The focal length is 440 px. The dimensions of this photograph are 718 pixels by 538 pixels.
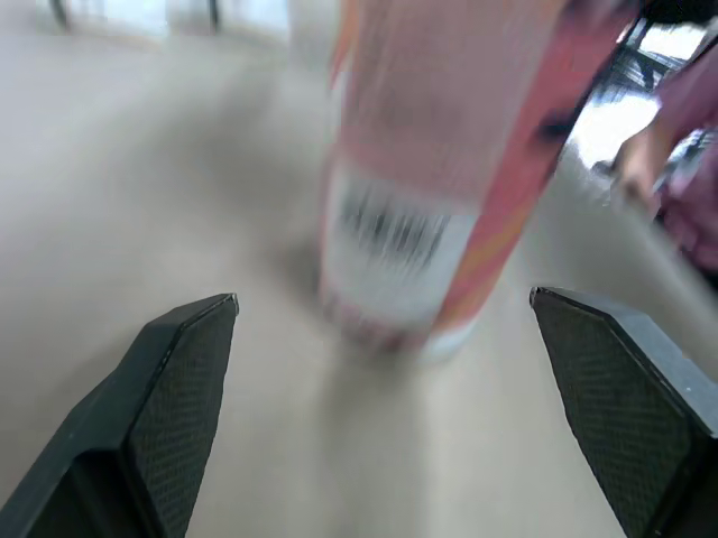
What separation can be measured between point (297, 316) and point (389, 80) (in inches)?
3.37

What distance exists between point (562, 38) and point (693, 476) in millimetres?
74

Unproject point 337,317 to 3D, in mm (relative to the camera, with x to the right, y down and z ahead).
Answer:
(-8, 16, 147)

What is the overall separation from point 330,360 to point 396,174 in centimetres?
6.6

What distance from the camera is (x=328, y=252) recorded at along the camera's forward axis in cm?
13.4

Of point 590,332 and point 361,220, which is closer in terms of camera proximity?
point 590,332

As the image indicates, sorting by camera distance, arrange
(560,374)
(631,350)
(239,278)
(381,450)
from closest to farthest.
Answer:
(631,350)
(560,374)
(381,450)
(239,278)

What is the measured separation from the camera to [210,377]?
0.083 meters

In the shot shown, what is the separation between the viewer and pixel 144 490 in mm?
59

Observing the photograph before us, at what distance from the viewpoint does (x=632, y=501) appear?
0.066 m

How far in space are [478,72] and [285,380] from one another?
9.6 cm

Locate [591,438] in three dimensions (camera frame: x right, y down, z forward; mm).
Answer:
(40, 29, 76)

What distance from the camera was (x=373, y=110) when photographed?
9.6cm

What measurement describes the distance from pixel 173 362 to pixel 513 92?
80 mm

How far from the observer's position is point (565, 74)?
0.086 m

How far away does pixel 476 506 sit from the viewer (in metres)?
0.112

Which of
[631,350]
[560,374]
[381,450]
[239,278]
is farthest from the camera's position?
[239,278]

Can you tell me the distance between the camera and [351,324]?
0.144m

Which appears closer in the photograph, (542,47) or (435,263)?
(542,47)

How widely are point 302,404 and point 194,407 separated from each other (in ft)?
0.180

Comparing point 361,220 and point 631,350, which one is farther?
point 361,220

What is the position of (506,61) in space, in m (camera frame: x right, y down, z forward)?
(0.028, -0.040, 0.083)

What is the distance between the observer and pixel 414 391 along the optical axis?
0.447ft
